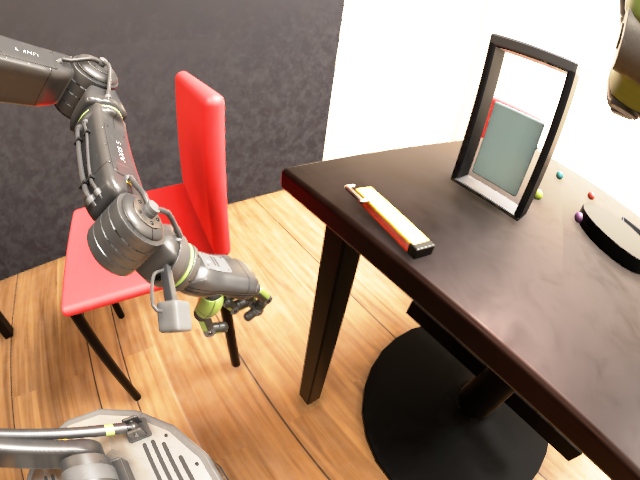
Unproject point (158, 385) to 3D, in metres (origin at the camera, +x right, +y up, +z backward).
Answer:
(-0.522, -0.470, -0.828)

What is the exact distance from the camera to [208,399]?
829 millimetres

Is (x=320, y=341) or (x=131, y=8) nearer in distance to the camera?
(x=320, y=341)

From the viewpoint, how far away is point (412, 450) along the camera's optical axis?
28.91 inches

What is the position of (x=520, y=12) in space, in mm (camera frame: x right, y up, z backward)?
(1799, 2041, -1819)

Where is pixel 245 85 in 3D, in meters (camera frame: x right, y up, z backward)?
(-0.361, 0.750, -1.342)

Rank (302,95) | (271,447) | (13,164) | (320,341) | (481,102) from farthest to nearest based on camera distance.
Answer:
(302,95)
(13,164)
(271,447)
(320,341)
(481,102)

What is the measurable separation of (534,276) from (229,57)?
1427 millimetres

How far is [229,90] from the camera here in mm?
1309

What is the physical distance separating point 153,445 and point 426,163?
2.636 feet

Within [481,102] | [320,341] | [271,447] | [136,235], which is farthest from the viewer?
[271,447]

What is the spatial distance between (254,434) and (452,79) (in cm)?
297.2

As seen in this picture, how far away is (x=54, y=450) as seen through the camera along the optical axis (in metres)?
0.315

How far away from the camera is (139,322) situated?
1.002 metres

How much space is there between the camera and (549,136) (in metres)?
0.329

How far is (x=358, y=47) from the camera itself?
1.664 m

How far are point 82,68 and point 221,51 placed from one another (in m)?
1.072

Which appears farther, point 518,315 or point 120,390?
point 120,390

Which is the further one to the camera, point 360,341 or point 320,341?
point 360,341

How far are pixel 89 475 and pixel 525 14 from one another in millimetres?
3613

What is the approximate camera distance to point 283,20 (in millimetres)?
1233

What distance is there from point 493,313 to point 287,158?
1.643 m

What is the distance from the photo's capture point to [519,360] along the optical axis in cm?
21.8
